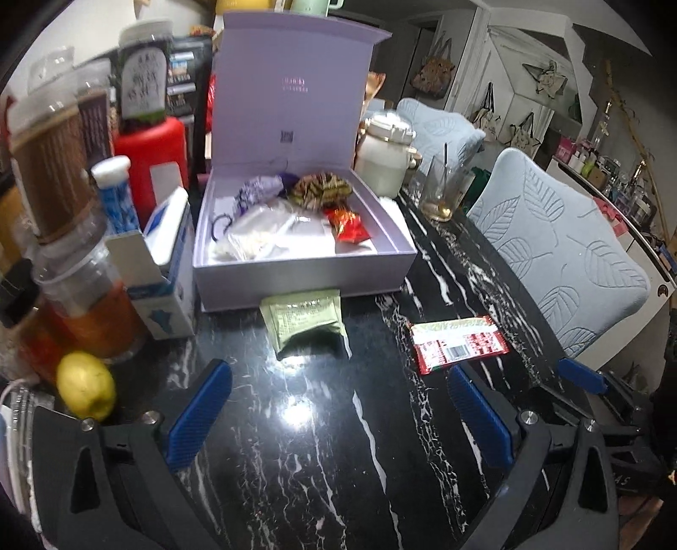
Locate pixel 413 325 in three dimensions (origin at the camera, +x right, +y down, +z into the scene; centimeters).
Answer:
(8.3, 4.3, 27.3)

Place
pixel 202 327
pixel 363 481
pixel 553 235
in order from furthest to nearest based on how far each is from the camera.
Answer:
pixel 553 235, pixel 202 327, pixel 363 481

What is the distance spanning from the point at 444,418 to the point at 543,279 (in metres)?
0.39

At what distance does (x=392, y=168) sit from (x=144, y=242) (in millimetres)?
380

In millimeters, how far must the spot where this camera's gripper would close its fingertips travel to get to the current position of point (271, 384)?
99

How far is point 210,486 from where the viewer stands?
5.08 inches

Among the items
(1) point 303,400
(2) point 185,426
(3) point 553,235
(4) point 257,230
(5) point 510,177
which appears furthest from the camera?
(5) point 510,177

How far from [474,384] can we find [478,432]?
0.02 meters

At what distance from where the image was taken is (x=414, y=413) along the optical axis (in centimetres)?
20.3

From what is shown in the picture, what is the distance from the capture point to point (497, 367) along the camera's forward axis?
0.25m

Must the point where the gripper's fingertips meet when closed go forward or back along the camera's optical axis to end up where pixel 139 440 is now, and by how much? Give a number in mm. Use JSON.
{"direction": "back", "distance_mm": 82}

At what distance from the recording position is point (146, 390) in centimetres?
16.2

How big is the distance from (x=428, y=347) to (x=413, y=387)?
1.77 inches

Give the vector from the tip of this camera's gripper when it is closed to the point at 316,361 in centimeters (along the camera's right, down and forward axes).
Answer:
(-1.8, 3.2, 9.2)

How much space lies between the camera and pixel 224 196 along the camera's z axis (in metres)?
0.36

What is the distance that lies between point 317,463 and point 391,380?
0.328 ft

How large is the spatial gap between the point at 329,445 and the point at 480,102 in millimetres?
2350

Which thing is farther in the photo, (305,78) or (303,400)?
(305,78)

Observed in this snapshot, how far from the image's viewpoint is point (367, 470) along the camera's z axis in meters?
0.16

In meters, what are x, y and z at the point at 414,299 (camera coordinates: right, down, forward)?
(0.093, 0.016, 0.301)

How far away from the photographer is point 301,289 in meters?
0.25

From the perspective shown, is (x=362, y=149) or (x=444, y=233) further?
(x=444, y=233)

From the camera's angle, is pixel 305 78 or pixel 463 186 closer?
pixel 305 78

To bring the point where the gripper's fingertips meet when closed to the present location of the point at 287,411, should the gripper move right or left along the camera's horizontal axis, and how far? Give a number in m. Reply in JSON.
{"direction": "left", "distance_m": 0.039}

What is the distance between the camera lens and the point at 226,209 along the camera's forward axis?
0.35 m

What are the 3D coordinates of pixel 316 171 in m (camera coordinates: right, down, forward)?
(-0.033, -0.183, 0.387)

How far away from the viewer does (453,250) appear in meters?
0.40
